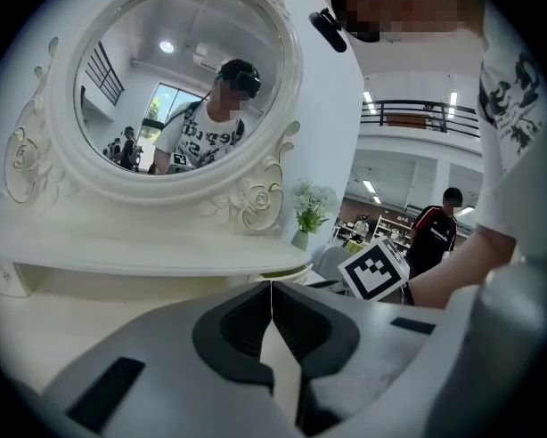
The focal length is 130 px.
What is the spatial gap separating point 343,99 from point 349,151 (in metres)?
0.301

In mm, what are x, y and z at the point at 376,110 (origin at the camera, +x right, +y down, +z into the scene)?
(2339, -2433, 2091)

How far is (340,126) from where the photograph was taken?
1.756 feet

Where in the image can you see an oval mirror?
(179,86)

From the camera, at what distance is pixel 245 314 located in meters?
0.073

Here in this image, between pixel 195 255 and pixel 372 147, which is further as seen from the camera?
pixel 372 147

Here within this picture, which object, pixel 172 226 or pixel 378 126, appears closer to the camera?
pixel 172 226

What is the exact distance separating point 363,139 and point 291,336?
129.91 inches

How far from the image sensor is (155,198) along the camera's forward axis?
181mm

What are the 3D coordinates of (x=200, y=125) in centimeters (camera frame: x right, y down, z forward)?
(-14.3, -18.4, 21.4)

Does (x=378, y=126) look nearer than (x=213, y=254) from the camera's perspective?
No

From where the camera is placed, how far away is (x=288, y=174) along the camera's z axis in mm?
386

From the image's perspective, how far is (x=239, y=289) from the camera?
0.296 ft

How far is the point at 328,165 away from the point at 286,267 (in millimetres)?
487

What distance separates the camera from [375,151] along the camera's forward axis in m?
2.141

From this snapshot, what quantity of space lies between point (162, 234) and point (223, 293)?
21.5 centimetres

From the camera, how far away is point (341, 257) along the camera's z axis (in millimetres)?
749

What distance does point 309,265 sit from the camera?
32.3 cm
